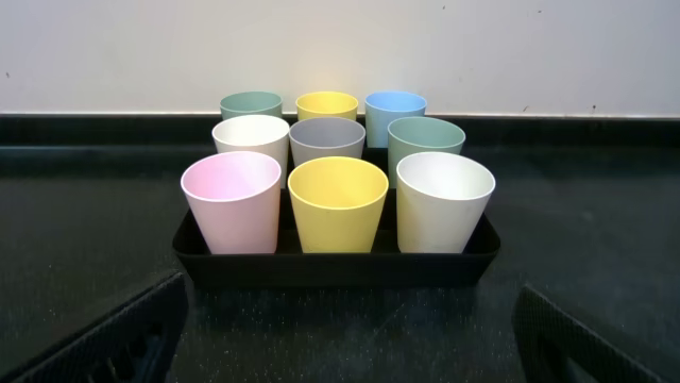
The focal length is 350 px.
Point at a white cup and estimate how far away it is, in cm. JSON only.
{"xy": [443, 199], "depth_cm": 24.3}
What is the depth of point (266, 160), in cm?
28.4
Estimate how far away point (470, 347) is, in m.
0.245
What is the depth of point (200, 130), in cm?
48.0
